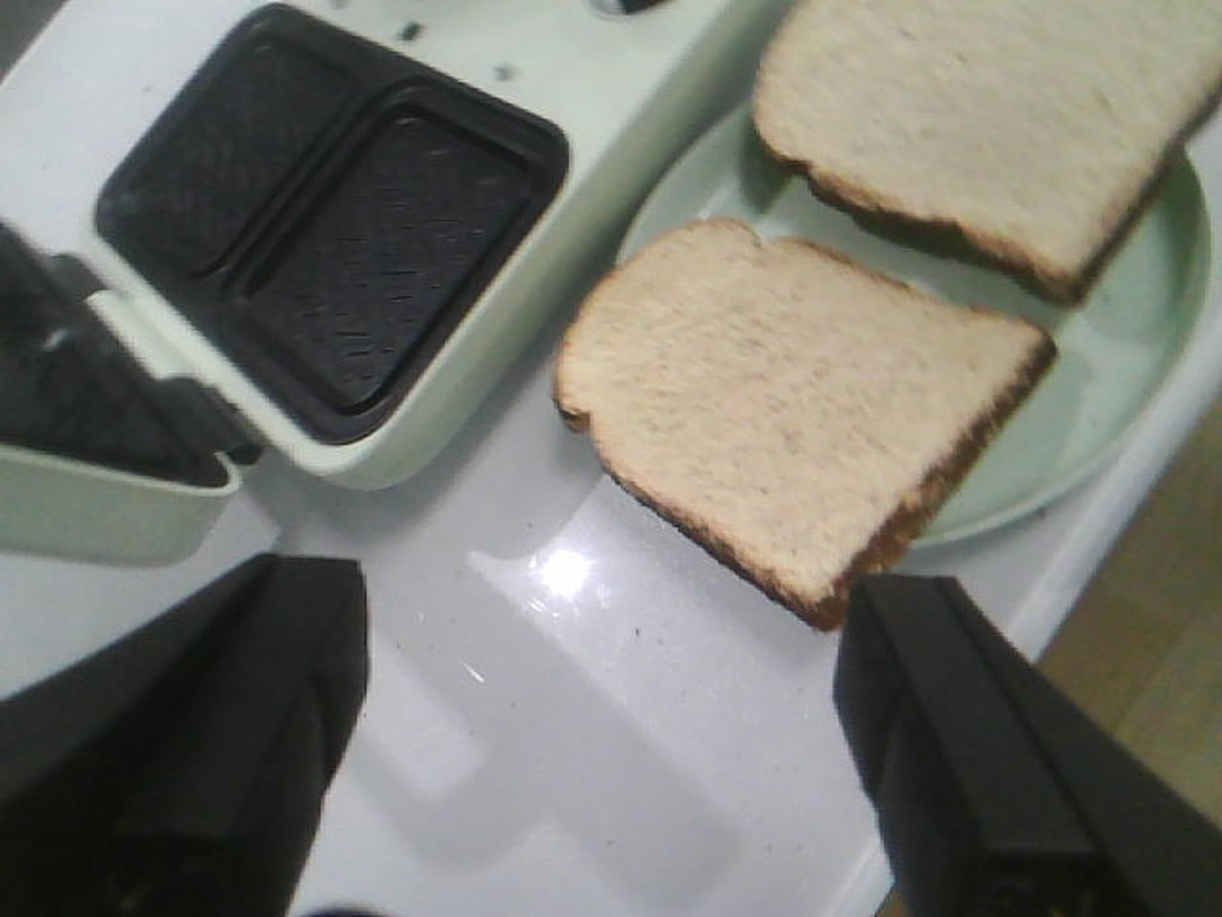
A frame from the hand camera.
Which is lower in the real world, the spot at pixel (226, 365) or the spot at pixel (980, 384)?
The spot at pixel (980, 384).
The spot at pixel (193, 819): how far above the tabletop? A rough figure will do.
23 cm.
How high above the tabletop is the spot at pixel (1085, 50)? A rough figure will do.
4 cm.
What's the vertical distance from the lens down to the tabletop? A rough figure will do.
28 cm.
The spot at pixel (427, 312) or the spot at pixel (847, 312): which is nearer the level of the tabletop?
The spot at pixel (847, 312).
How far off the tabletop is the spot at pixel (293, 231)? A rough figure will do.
6 cm.
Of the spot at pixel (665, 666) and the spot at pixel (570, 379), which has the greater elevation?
The spot at pixel (570, 379).
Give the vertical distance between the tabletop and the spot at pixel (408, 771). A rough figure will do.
0 cm.
